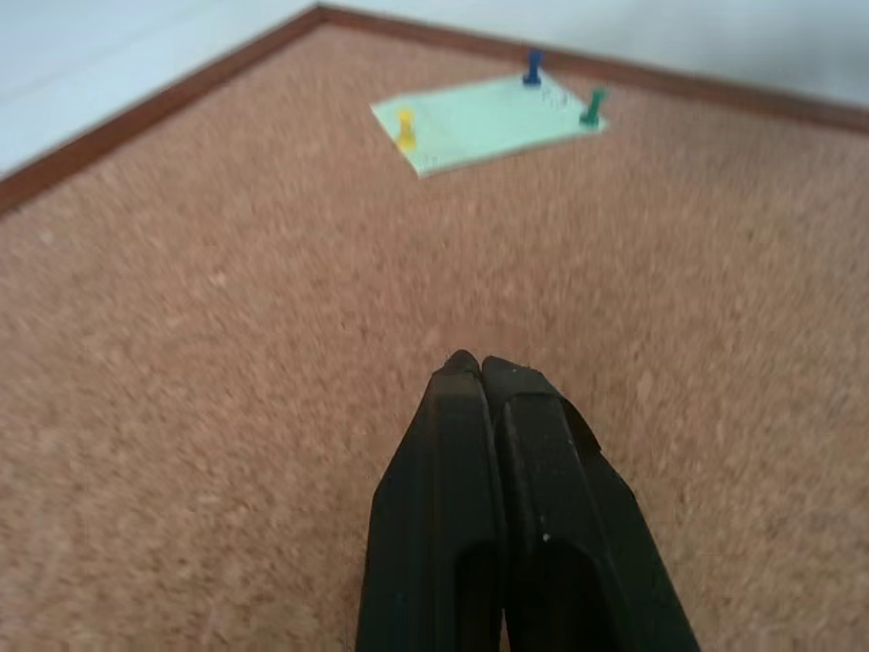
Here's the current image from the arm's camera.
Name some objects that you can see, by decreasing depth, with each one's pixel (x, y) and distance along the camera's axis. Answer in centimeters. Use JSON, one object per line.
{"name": "blue push pin", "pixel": [535, 57], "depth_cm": 21.6}
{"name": "green push pin", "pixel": [589, 117], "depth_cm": 19.4}
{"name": "green paper note", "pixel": [462, 125], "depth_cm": 19.3}
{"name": "yellow push pin", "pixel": [406, 140], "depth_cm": 18.8}

